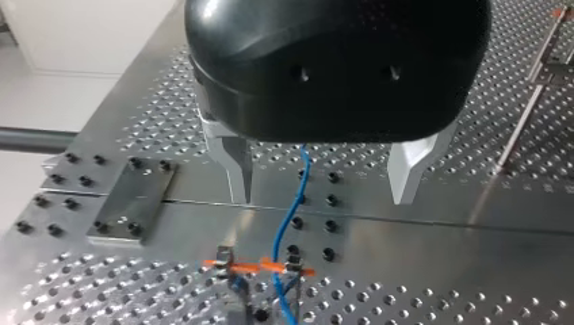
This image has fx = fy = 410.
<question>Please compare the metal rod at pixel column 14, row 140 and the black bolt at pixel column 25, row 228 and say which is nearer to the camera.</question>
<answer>The black bolt.</answer>
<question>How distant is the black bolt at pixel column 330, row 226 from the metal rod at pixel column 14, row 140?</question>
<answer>16.1 in.</answer>
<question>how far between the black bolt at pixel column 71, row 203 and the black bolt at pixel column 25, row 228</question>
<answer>1.6 in.</answer>
